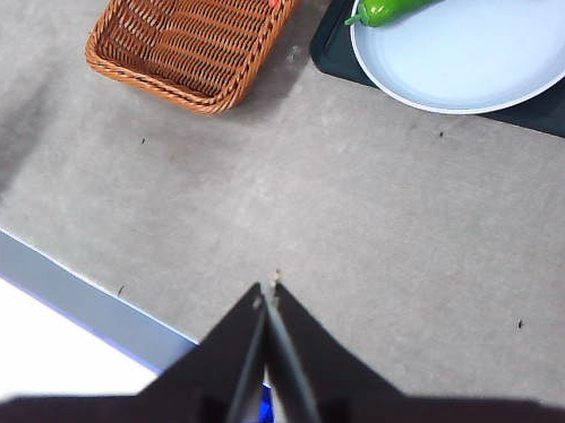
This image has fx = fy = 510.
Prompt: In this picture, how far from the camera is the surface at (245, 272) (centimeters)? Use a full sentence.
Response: The camera is separated from the surface at (245, 272) by 45.9 centimeters.

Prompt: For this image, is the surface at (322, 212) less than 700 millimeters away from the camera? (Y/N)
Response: Y

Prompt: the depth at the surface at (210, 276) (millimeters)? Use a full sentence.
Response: Seen from the camera, the surface at (210, 276) lies at a depth of 468 millimeters.

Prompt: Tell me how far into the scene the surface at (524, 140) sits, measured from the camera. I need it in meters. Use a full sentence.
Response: In this image, the depth of the surface at (524, 140) is roughly 0.422 meters.

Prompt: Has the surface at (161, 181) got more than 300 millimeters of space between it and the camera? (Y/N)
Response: Y

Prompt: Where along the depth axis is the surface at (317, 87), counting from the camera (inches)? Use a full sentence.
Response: The surface at (317, 87) has a depth from the camera of 19.4 inches.

